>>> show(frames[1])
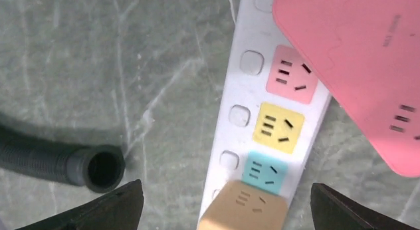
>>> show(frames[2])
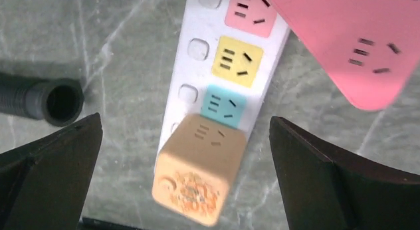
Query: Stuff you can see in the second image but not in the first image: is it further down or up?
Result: down
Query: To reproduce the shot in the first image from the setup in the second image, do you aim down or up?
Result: up
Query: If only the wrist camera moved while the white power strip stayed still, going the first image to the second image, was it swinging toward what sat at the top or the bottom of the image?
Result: the bottom
